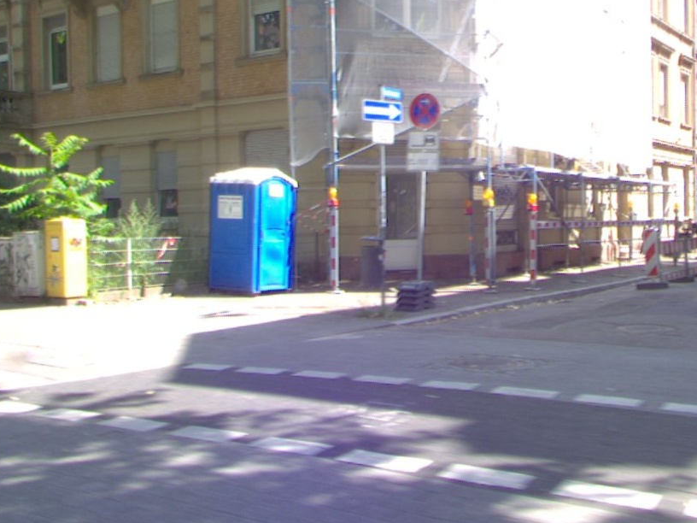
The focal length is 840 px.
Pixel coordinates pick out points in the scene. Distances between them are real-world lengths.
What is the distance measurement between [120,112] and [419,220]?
917cm

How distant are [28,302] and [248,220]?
383 cm

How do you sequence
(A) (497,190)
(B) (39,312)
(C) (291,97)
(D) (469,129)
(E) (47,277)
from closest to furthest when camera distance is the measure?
(B) (39,312), (E) (47,277), (C) (291,97), (D) (469,129), (A) (497,190)

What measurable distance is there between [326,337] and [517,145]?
9.05 m

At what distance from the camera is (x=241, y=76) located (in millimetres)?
20336

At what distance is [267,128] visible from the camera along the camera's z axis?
20.0m

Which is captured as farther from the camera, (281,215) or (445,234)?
(445,234)

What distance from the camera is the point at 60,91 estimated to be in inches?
976

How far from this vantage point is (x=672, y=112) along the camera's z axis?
105 feet

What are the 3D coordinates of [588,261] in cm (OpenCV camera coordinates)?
(736, 1, 2498)

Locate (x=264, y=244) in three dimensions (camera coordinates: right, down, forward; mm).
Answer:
(-1493, -293, 15633)

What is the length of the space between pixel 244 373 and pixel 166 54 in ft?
52.2

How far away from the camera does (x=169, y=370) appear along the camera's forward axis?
28.5 feet

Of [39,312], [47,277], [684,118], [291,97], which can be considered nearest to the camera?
[39,312]

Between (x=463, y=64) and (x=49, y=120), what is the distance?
14046 millimetres

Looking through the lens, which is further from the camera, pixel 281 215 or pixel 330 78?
pixel 330 78

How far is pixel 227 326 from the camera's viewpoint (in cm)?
1191

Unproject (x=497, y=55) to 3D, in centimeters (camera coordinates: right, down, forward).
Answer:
(362, -478, 1992)

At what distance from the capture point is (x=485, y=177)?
1782 cm

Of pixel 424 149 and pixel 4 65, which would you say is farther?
pixel 4 65

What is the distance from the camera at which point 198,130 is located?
21.5 m

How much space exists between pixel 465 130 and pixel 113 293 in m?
8.71

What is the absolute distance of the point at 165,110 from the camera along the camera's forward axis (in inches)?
866
